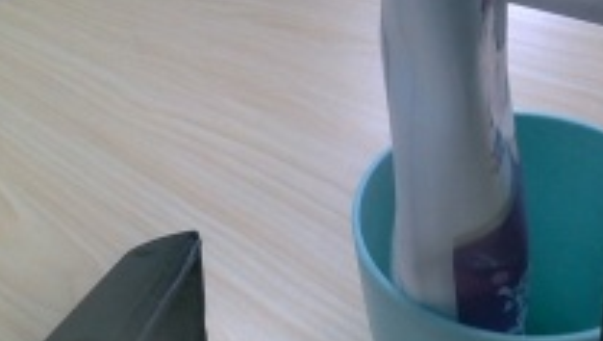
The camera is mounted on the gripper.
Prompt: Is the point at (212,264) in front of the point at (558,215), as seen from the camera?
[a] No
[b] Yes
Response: a

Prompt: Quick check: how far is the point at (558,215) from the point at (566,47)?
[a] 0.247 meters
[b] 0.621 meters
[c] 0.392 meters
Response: a

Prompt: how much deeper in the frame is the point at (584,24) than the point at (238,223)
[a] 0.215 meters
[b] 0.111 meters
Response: b

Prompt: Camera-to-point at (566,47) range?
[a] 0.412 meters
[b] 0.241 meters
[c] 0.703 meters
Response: a

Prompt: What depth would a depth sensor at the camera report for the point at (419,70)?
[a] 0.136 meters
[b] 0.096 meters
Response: b

